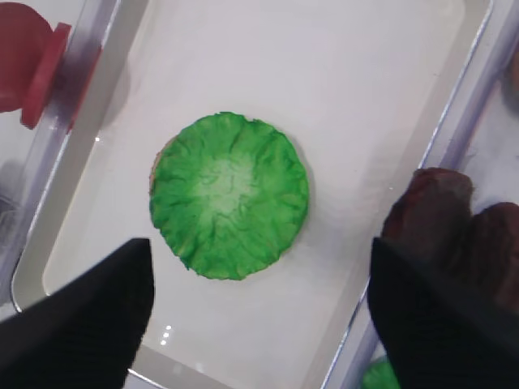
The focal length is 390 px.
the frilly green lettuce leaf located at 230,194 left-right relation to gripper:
left
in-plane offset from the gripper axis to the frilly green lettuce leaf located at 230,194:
left 2 cm, down 5 cm
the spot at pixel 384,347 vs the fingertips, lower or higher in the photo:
lower
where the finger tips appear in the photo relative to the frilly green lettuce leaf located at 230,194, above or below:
below
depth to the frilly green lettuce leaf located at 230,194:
29 cm
